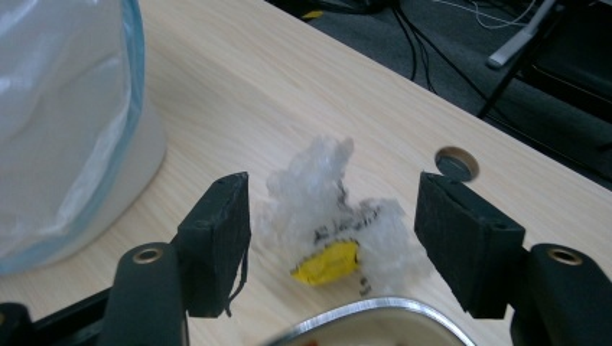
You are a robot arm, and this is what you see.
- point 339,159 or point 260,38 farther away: point 260,38
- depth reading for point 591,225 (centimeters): 31.8
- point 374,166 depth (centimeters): 34.1
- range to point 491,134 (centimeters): 37.7
